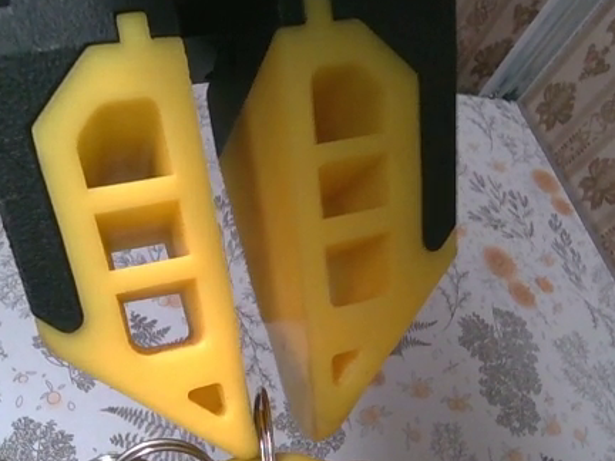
**Please compare the spot at (319,39) and the spot at (227,168) and say which is nearer to the camera.**
the spot at (319,39)

**What is the distance between the camera and the spot at (97,357), in m?**
0.073m

**What depth would a depth sensor at the camera report for the spot at (163,278), in m?**
0.073m

**How far off is the spot at (315,158) from whoever took this picture, in m?**
0.079m

**Quick one: depth of the spot at (74,300), in m?**
0.070m

**What's the camera's distance to the spot at (265,41), in m?**
0.080m

